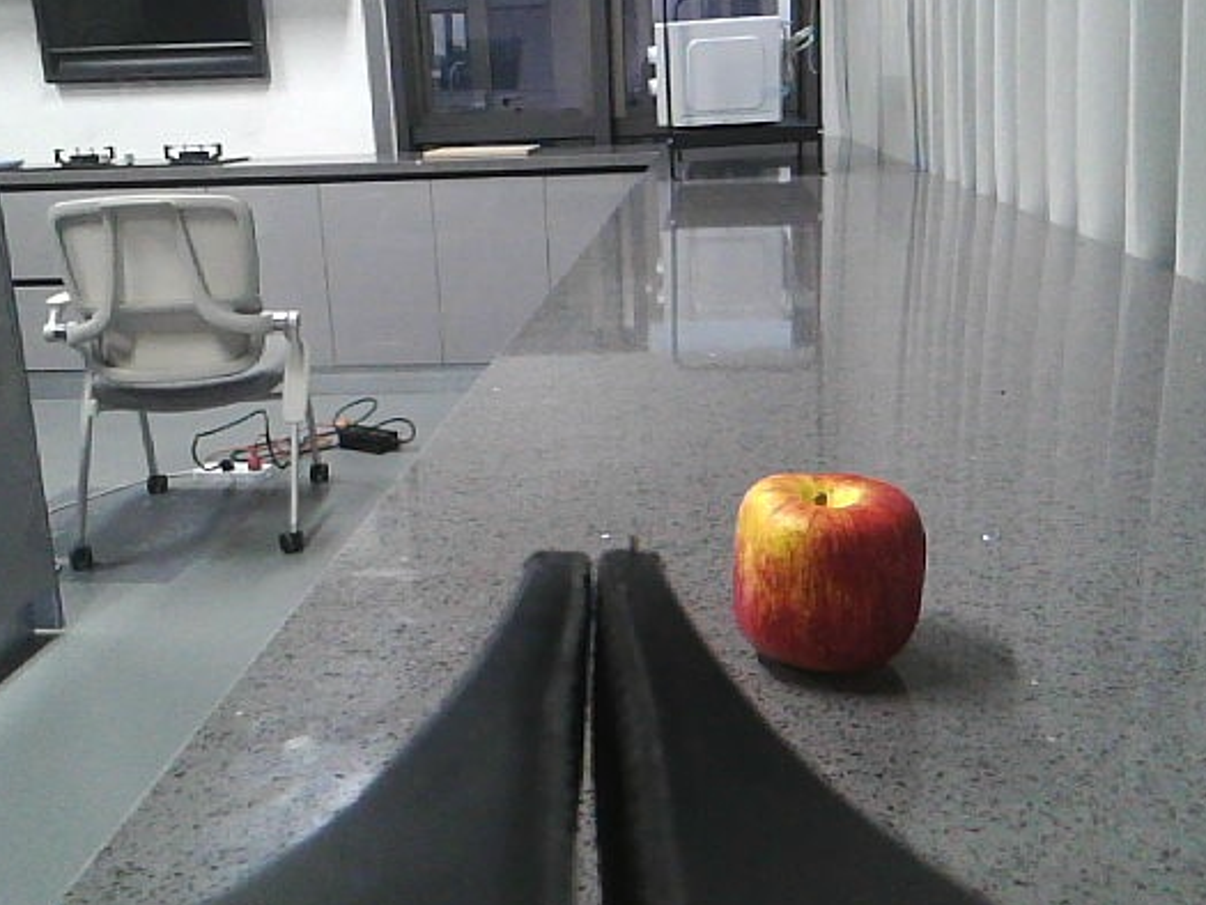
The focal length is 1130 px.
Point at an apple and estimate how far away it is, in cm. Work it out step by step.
Location: (830, 545)
Opposite edges: (829, 474), (829, 671)
Apparent size = 671 - 474 = 197 px
Real size ≈ 7.3 cm
Depth = focal length × real size / apparent size = 1130 × 7.3 / 197 = 41.9 cm
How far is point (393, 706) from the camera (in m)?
0.403
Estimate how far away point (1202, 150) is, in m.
1.129
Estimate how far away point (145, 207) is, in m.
2.551
